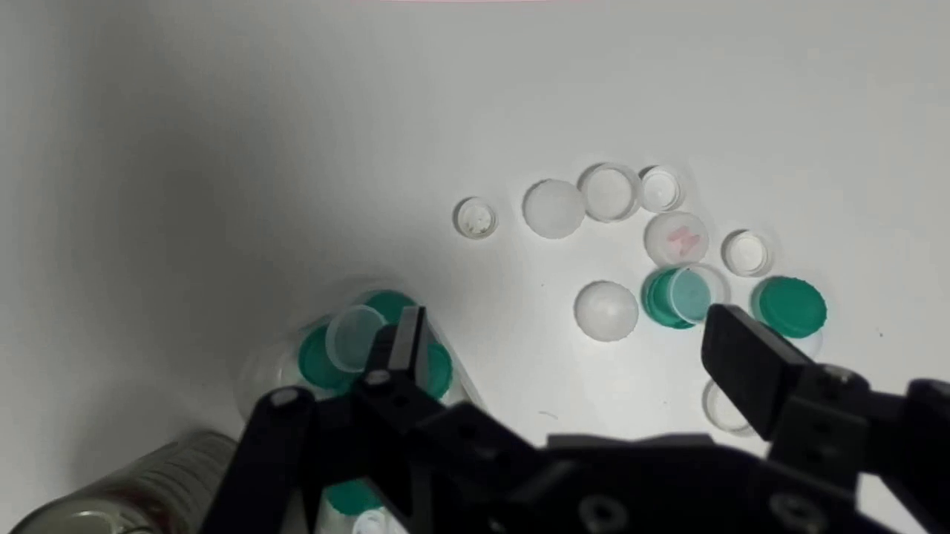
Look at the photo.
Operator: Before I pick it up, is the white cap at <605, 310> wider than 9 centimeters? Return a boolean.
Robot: False
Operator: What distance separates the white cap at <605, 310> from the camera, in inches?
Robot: Approx. 13.2 inches
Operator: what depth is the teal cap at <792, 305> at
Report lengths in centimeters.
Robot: Approx. 33.9 centimeters
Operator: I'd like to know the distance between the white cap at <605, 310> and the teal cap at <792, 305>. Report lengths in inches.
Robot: Approx. 4.9 inches
